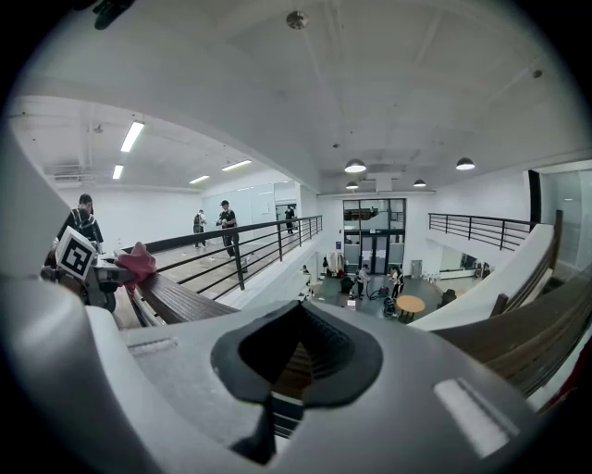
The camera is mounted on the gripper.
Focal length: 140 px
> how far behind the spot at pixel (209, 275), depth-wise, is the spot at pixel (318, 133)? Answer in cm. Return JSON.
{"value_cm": 103}
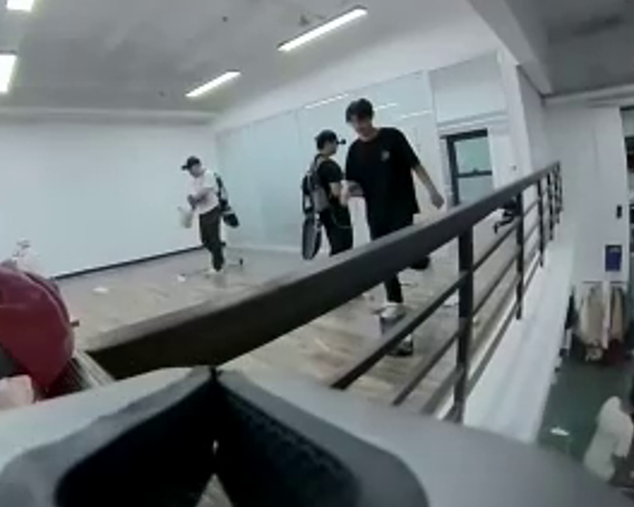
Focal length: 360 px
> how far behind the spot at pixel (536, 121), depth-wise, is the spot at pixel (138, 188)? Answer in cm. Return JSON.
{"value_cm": 105}
